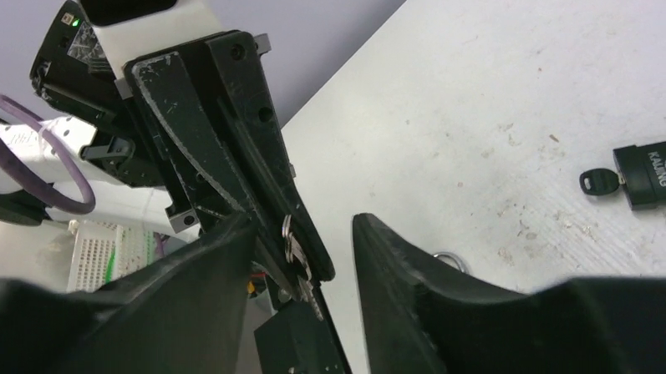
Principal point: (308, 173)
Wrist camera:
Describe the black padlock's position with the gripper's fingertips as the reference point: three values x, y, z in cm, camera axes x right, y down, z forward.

(28.7, -1.5, 15.6)

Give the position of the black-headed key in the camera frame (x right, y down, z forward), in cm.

(26.7, 0.7, 33.2)

